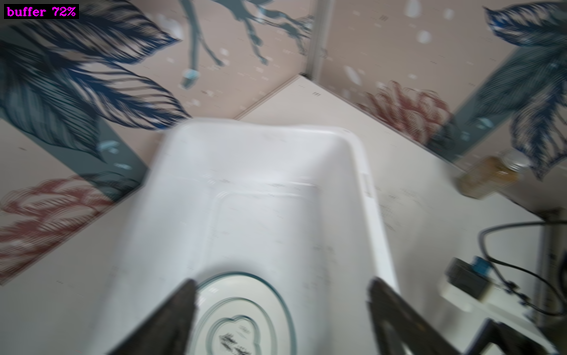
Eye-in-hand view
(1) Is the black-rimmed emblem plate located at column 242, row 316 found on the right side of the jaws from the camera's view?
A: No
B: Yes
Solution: A
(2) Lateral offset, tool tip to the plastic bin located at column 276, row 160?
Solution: 7 mm to the left
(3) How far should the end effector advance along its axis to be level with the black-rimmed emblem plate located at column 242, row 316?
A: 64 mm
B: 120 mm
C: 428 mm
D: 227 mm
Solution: B
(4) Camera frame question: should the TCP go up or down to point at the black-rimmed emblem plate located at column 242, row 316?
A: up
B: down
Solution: B
